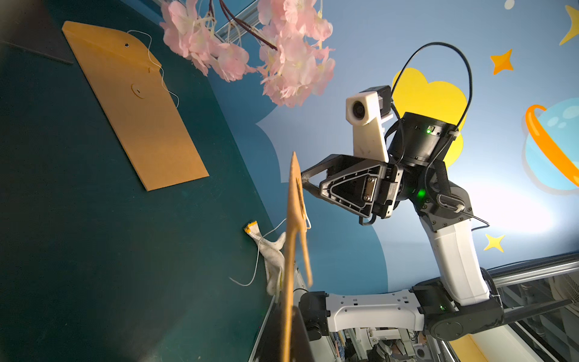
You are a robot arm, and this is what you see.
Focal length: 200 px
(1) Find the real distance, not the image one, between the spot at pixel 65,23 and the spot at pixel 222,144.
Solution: 337 mm
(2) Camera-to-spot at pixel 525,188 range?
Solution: 593 mm
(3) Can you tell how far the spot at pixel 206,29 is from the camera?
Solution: 217 mm
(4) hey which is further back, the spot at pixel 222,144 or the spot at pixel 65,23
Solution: the spot at pixel 222,144
